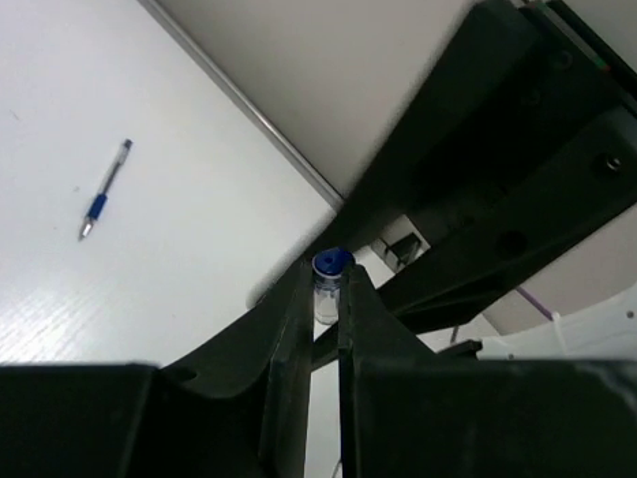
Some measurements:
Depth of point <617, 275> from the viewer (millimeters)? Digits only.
788
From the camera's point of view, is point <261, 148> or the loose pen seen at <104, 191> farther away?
point <261, 148>
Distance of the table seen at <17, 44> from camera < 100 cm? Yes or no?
Yes
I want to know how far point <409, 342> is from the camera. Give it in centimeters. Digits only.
8.9
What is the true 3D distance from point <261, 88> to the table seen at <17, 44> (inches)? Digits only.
14.0
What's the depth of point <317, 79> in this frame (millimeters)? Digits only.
793
